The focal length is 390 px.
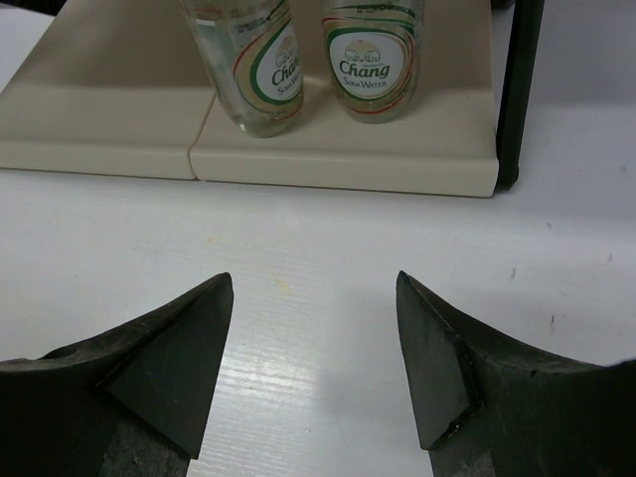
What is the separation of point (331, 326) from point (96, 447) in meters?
0.190

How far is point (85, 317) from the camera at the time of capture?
0.279 meters

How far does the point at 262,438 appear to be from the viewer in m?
0.225

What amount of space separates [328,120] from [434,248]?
5.02 inches

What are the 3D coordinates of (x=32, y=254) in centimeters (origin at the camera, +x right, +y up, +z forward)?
(-23.7, -1.5, 31.2)

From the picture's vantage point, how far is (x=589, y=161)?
0.284 meters

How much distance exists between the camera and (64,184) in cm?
34.5

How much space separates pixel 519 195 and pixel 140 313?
0.926 feet

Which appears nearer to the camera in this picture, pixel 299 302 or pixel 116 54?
pixel 299 302

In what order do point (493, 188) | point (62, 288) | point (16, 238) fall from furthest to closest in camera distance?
point (16, 238) > point (62, 288) > point (493, 188)

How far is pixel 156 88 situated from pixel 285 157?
15.6cm

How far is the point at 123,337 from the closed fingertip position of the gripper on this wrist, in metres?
0.074

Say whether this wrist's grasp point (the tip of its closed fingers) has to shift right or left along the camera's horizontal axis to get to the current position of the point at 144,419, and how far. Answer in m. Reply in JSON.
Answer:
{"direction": "left", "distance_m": 0.033}

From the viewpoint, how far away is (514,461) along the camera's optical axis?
60mm

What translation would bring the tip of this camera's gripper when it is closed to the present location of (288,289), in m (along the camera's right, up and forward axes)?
(-0.020, -0.018, 0.119)

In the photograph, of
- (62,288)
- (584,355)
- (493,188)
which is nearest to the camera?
(584,355)

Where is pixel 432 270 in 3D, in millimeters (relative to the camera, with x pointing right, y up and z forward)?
(71, -23, 260)

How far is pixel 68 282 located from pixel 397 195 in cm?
25.8

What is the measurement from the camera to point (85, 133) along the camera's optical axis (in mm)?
335

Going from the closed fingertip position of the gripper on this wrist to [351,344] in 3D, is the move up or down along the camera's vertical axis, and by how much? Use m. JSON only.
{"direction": "down", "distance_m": 0.049}

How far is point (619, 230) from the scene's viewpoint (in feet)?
0.841

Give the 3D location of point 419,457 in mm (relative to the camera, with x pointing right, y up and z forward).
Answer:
(51, -120, 211)

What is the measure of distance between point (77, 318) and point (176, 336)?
0.233 m

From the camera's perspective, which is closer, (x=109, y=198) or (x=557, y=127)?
(x=557, y=127)

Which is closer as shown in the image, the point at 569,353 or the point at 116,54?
the point at 569,353

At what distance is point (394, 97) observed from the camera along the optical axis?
27.5cm

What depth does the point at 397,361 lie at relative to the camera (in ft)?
0.774
